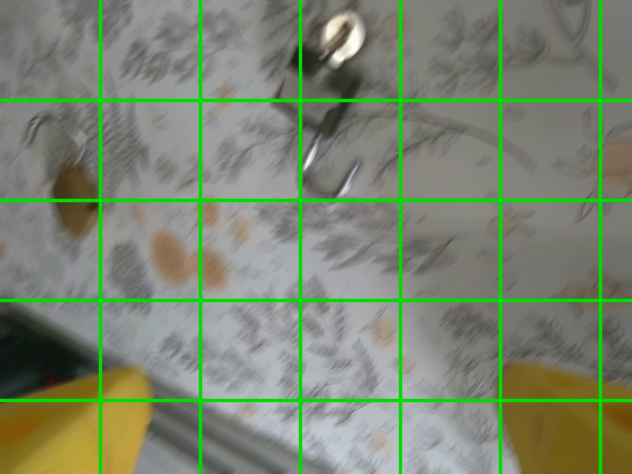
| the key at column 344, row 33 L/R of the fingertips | right |
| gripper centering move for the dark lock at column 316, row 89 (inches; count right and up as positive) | [-0.1, +2.3] |
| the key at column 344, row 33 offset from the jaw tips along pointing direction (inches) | 4.4 |
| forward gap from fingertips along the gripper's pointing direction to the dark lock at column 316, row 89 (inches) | 4.1 |
